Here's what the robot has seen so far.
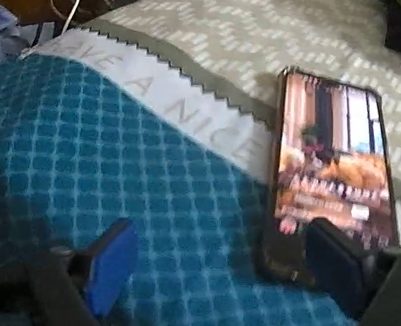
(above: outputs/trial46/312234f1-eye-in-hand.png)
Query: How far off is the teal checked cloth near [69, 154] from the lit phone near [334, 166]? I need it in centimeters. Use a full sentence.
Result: The segment joining the lit phone near [334, 166] and the teal checked cloth near [69, 154] has a length of 16.1cm.
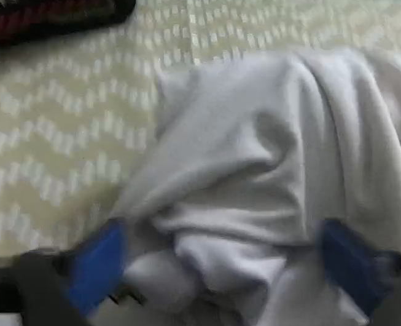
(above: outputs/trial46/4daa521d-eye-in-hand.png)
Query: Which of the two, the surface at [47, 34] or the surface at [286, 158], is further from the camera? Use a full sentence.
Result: Of the surface at [47, 34] and the surface at [286, 158], the more remote from the camera is the surface at [47, 34].
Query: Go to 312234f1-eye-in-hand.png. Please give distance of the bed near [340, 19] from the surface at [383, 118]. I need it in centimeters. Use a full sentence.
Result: The distance from the bed near [340, 19] to the surface at [383, 118] is 15.7cm.
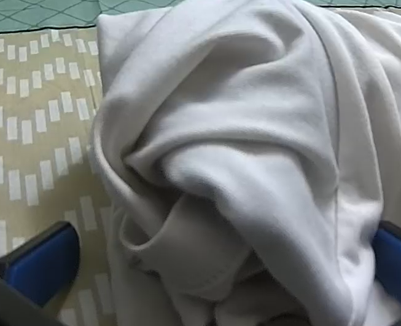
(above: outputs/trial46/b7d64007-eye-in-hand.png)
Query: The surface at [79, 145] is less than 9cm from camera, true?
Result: No.
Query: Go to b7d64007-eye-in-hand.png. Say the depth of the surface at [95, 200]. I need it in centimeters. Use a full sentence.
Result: In camera coordinates, the surface at [95, 200] has a depth of 17.6cm.
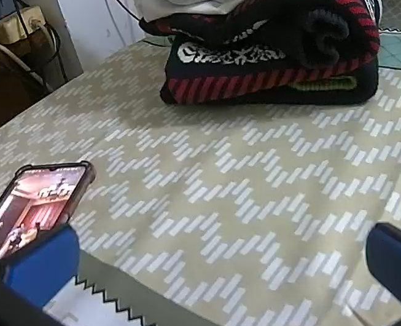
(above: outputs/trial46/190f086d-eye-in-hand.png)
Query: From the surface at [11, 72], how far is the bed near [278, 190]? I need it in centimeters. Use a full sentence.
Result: The distance of the surface at [11, 72] from the bed near [278, 190] is about 53.5cm.
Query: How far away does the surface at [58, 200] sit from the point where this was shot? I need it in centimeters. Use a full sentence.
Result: From the viewpoint of this photo, the surface at [58, 200] is 32.4cm away.
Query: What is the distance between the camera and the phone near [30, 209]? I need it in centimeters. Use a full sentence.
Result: The z-distance from the camera to the phone near [30, 209] is 32.6cm.
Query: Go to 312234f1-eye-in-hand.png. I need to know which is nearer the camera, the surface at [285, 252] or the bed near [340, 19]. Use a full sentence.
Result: In the comparison between the surface at [285, 252] and the bed near [340, 19], the closer to the camera is the surface at [285, 252].
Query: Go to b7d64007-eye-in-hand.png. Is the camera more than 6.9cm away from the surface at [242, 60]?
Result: Yes.
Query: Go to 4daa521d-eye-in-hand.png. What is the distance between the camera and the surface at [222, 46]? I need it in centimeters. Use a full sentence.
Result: The range from the camera to the surface at [222, 46] is 32.5cm.
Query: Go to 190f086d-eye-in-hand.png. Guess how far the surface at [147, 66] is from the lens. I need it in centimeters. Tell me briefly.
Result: The scene depth at the surface at [147, 66] is 50.7cm.
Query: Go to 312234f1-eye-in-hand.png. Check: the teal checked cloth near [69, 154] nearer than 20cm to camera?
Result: No.
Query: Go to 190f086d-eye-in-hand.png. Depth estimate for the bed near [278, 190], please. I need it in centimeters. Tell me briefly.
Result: The bed near [278, 190] sits 29.2cm from the camera.
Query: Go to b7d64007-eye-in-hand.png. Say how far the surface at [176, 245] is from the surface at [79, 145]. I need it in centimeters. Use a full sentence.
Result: Going straight from the surface at [176, 245] to the surface at [79, 145] covers 10.8cm.
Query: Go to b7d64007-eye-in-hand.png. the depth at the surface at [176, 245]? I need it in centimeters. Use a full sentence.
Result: The z-distance from the camera to the surface at [176, 245] is 10.5cm.
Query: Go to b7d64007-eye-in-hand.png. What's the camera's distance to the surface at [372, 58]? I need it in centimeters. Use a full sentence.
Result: The distance between the lens and the surface at [372, 58] is 13.0cm.
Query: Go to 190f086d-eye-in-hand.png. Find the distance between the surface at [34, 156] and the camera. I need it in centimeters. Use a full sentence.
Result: In camera coordinates, the surface at [34, 156] has a depth of 41.3cm.
